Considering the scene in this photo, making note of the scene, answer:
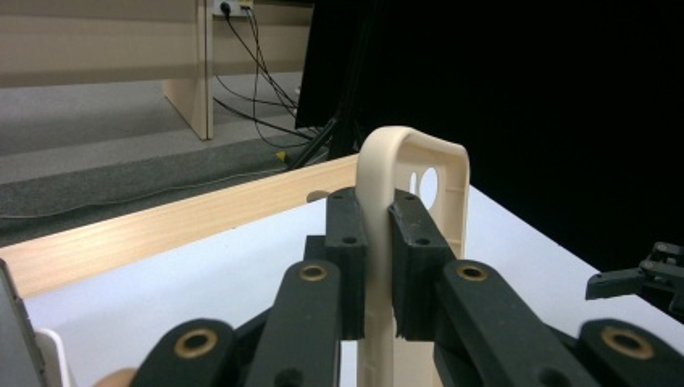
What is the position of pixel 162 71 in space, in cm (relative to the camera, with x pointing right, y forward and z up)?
(-74.7, 145.4, 51.0)

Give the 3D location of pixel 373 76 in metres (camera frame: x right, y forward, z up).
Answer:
(0.132, 1.423, 0.477)

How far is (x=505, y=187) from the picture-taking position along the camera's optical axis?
3.524ft

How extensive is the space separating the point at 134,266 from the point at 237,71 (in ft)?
4.774

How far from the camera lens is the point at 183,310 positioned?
32.5 centimetres

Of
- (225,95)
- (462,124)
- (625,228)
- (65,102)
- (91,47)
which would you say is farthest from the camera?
(225,95)

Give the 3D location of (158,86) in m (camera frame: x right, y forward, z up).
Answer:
(-1.100, 2.102, 0.650)

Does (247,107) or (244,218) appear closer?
(244,218)

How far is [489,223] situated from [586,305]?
158mm

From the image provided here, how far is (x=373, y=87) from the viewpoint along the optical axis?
1.450 meters

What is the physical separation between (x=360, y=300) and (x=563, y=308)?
0.446 metres

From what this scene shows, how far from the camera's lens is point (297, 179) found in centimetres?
55.8

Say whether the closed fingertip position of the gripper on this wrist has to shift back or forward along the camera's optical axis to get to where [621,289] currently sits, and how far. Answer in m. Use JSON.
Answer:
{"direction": "forward", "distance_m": 0.158}

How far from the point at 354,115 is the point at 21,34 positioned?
46.16 inches

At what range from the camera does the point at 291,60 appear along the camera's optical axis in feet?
5.694

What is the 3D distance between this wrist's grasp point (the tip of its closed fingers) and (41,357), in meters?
0.214

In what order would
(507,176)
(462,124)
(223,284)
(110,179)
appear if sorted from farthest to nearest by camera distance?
(110,179), (462,124), (507,176), (223,284)

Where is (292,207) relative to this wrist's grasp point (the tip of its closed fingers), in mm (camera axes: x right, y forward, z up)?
(-79, 391, -12)

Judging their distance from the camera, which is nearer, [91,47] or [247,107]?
[91,47]

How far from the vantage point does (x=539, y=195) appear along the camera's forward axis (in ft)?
3.263

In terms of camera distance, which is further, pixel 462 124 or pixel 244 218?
pixel 462 124

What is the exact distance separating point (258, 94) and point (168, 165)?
34.77 inches

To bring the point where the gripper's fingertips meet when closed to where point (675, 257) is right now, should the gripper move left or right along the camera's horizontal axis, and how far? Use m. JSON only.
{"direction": "right", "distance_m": 0.241}

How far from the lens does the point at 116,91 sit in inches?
77.17

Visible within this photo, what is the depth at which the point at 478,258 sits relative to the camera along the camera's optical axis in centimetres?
46.1

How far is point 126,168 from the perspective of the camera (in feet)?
4.781

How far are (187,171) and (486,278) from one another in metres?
1.616
